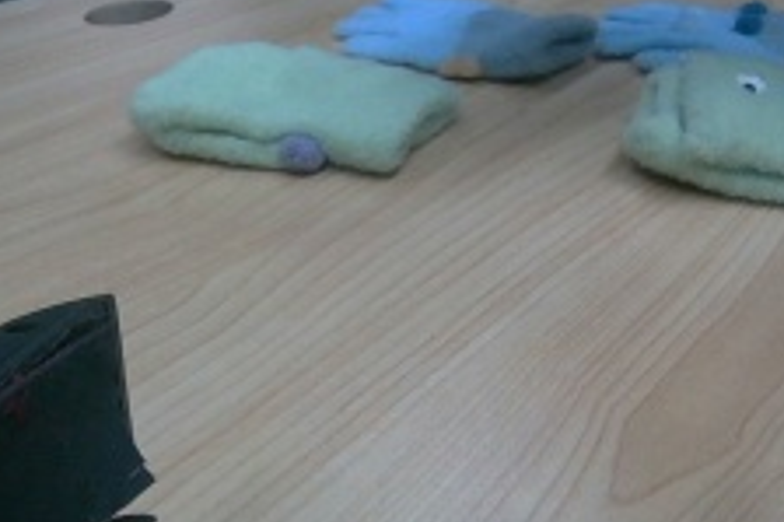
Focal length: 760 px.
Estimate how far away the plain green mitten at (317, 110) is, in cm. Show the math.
Physical span ≈ 11.6 cm
Opposite edges: (135, 95), (449, 121)
Apparent span = √((449 - 135)² + (121 - 95)²) = 315 px
Depth = focal length × physical span / apparent span = 760 × 11.6 / 315 = 28.0 cm
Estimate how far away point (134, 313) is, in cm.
21.0
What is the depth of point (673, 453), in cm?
16.7
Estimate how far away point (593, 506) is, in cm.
15.6
